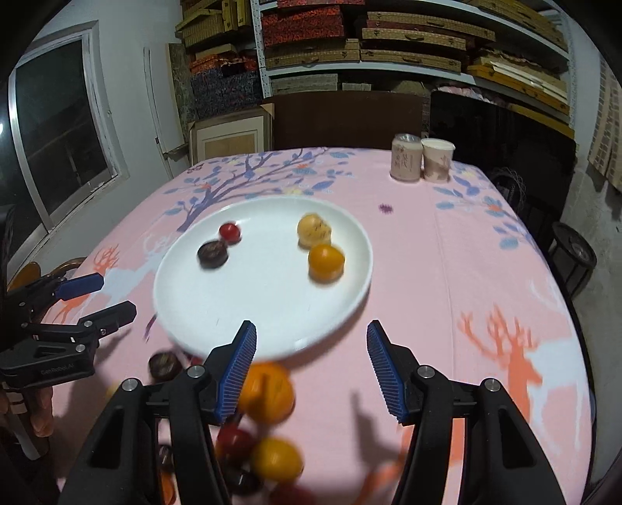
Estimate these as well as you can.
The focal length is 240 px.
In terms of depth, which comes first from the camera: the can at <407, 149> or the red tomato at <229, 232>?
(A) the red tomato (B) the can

(A) the red tomato

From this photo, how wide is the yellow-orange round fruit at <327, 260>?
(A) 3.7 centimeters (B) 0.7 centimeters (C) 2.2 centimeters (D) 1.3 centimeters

(A) 3.7 centimeters

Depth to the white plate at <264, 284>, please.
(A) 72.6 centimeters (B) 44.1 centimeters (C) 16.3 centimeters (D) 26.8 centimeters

(D) 26.8 centimeters

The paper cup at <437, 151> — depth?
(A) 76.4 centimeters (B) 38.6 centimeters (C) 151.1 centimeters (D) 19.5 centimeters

(B) 38.6 centimeters

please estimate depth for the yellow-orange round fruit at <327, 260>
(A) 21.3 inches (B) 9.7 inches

(B) 9.7 inches

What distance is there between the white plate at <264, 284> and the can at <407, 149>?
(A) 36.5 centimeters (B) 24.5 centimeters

(A) 36.5 centimeters

